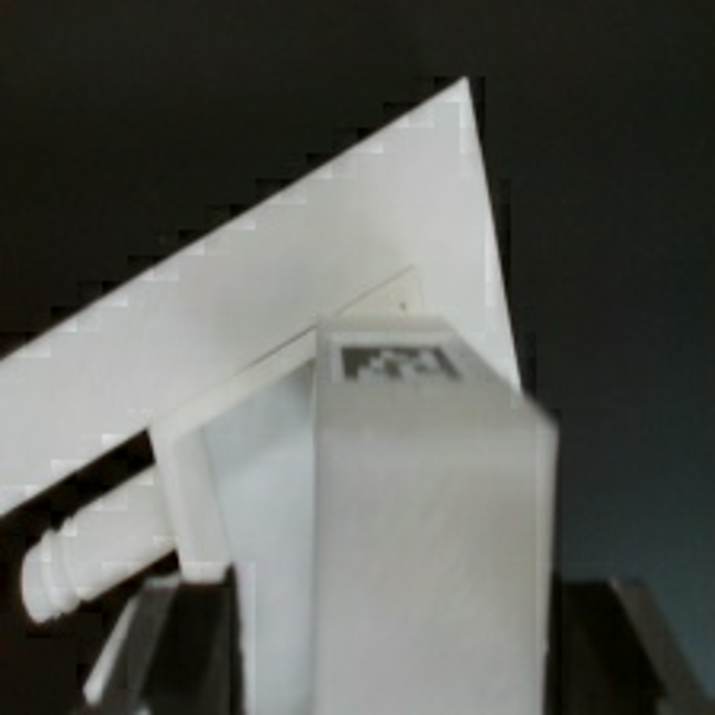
> Can you tell me which is farther away, the point at (11, 256) or the point at (228, 327)?
point at (11, 256)
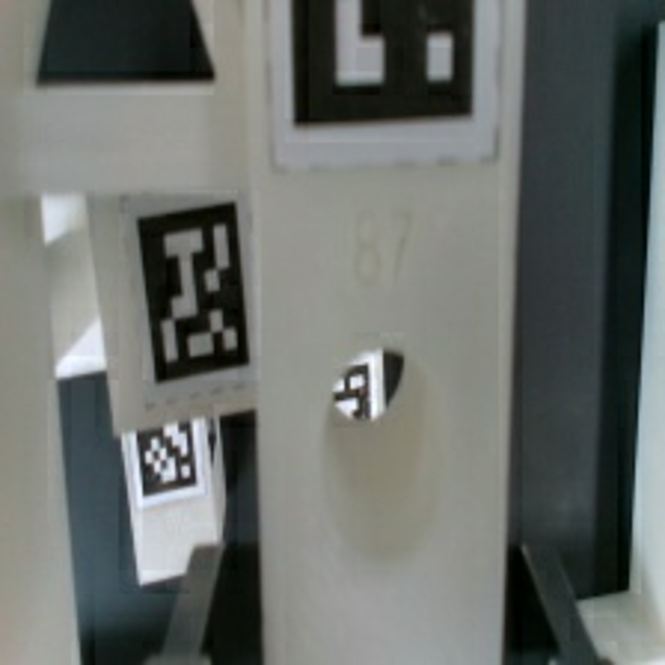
> Can you tell me which is farther away, the point at (149, 482) or the point at (562, 233)?
point at (562, 233)
